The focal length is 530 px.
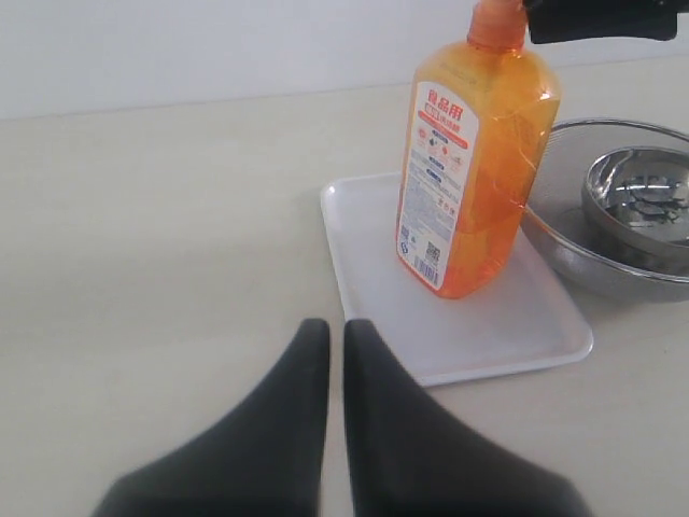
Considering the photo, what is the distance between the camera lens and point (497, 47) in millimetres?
318

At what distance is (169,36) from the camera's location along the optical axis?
644mm

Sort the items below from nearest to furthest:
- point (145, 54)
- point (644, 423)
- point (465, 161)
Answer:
point (465, 161) → point (644, 423) → point (145, 54)

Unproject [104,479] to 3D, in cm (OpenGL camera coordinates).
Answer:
(-16.0, -16.6, -36.2)

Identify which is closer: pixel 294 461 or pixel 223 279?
pixel 294 461

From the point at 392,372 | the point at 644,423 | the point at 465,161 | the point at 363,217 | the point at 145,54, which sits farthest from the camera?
the point at 145,54

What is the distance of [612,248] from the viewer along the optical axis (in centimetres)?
45.0

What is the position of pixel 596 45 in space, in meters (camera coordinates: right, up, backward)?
(0.359, 0.266, -0.755)

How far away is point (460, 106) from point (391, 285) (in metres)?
0.20

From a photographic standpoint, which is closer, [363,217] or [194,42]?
[363,217]

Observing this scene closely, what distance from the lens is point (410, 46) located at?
70.7 cm

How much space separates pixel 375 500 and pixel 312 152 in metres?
0.60

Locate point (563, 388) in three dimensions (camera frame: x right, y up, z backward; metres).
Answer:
(0.167, -0.116, -0.403)

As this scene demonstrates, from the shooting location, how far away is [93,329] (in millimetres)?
451

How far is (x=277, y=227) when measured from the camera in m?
0.54

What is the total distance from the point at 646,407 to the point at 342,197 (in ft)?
1.08

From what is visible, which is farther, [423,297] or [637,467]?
[423,297]

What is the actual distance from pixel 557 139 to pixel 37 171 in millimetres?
568

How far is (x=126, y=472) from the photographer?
36.5 cm

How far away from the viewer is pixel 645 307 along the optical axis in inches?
18.00

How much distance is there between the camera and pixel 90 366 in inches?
16.71

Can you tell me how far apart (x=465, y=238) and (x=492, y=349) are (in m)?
0.10

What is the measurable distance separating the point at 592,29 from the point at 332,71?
47.7cm
